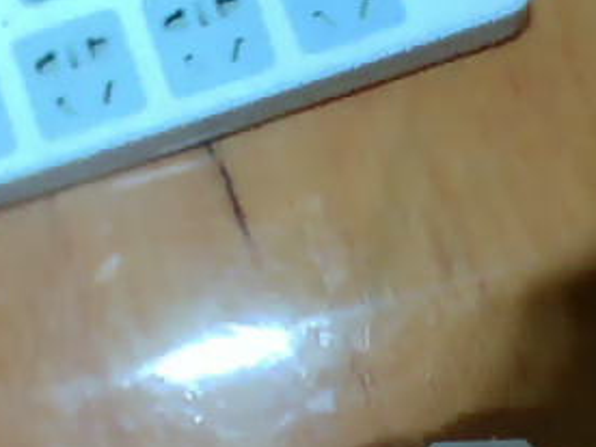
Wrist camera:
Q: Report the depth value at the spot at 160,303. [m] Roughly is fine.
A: 0.33 m
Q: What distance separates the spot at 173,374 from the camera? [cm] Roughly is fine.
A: 33 cm
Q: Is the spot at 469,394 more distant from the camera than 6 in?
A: Yes
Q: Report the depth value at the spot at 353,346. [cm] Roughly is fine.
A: 33 cm
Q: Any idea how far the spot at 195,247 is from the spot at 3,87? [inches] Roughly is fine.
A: 3 in
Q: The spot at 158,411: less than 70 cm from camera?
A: Yes
